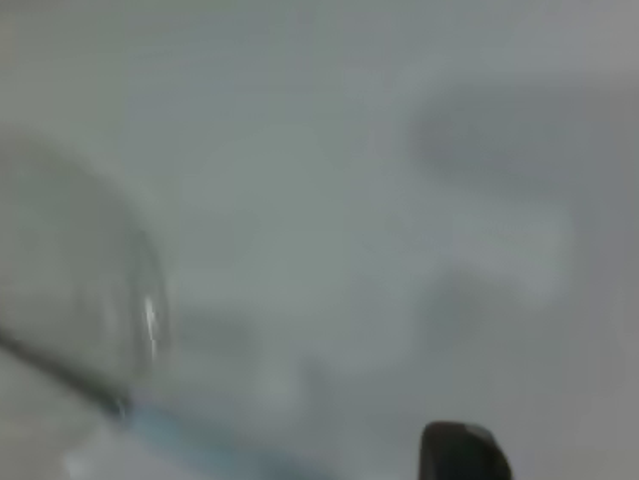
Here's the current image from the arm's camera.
- From the camera, how far is pixel 527,403?
Options: 55 cm | 27 cm
- 27 cm
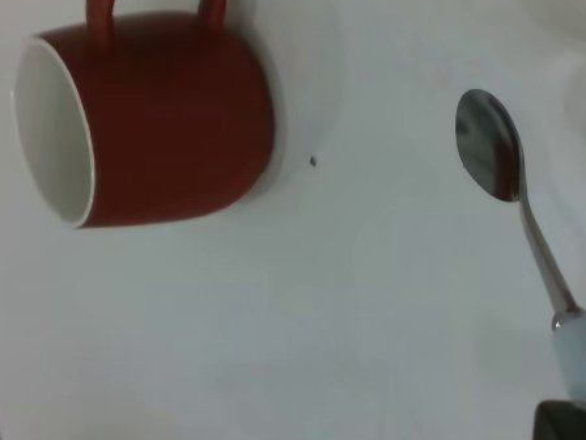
- From the camera, how far is pixel 253,16?
Options: 16 cm | 162 cm | 76 cm | 35 cm
- 35 cm
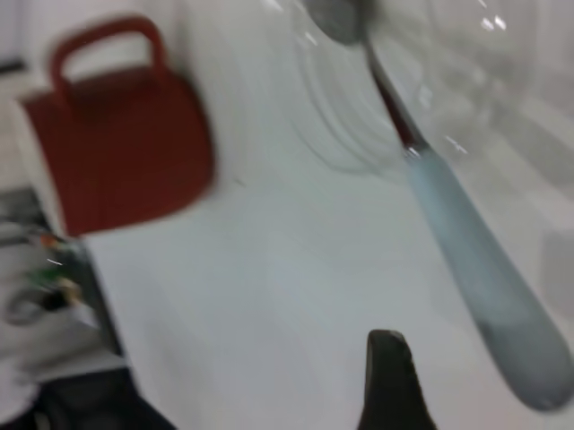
- From the camera, how far is pixel 51,236?
Options: 195 cm | 130 cm | 292 cm
- 195 cm
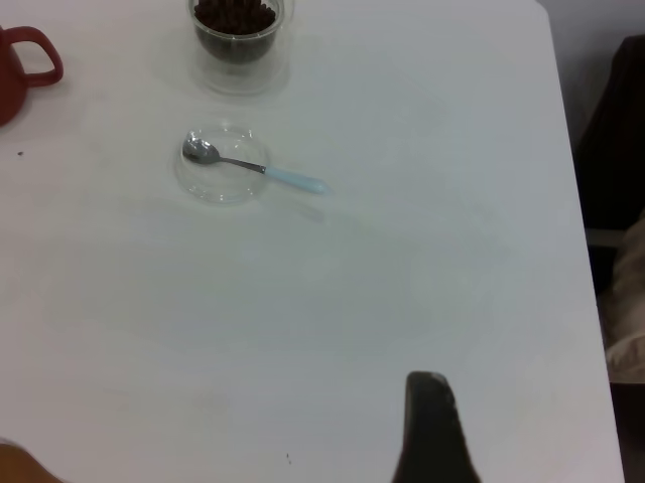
- From the camera, how far is pixel 568,174?
Options: 201 cm | 60 cm | 110 cm
- 60 cm
